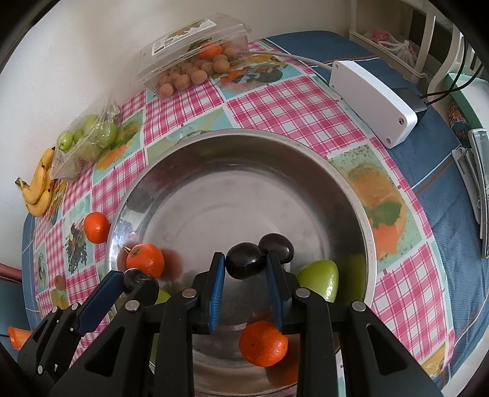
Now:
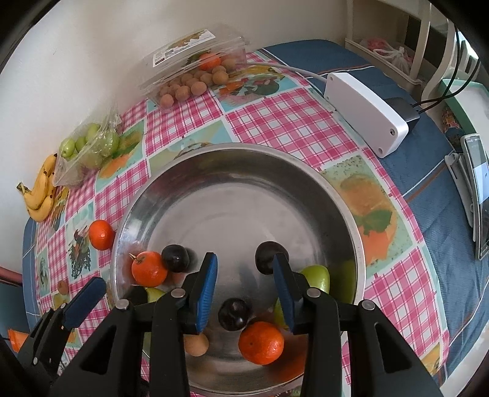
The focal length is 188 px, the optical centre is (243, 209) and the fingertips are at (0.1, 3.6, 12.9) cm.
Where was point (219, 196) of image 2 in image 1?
[219, 186]
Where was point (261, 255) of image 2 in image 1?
[264, 247]
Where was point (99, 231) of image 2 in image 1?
[94, 224]
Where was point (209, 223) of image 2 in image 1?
[208, 215]
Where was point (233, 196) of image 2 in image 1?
[234, 186]
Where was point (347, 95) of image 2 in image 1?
[354, 83]
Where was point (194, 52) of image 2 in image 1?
[194, 39]
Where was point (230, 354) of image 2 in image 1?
[231, 355]
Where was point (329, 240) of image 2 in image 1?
[337, 232]
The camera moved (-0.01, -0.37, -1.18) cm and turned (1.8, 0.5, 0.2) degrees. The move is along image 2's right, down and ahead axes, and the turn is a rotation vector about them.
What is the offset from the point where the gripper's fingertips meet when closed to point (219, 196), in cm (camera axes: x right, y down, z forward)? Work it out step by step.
Same point in image 1: (219, 186)
Lens distortion: small
Without the rotation = (219, 186) rotated by (-1.8, -0.5, -0.2) degrees = (217, 192)
Parallax in y = 192 - 196 = -4 px, too small to triangulate
Depth ~ 18.7 cm
Right of the camera = (x - centre x) * depth / focal length = (219 - 243) * 18.7 / 188 = -2.4 cm
Down from the camera = (y - centre y) * depth / focal length = (196 - 209) * 18.7 / 188 = -1.3 cm
From the fingertips = (right, down, depth) - fingertips = (-2.4, -1.3, 18.7) - (0.1, 3.6, 12.9) = (-2.5, -4.9, 5.8) cm
Is that point where the fingertips would close? no
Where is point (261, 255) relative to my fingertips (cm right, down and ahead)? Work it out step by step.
Same point in image 1: (264, 247)
Lens distortion: small
Without the rotation = (264, 247) rotated by (-1.8, -0.5, -0.2) degrees = (263, 253)
Parallax in x = 263 - 261 = 2 px, too small to triangulate
Depth ~ 14.5 cm
Right of the camera = (x - centre x) * depth / focal length = (261 - 243) * 14.5 / 188 = 1.4 cm
Down from the camera = (y - centre y) * depth / focal length = (255 - 209) * 14.5 / 188 = 3.5 cm
From the fingertips = (right, down, depth) - fingertips = (1.4, 3.5, 14.5) - (0.1, 3.6, 12.9) = (1.3, -0.1, 1.6) cm
Is that point where the fingertips would close? no
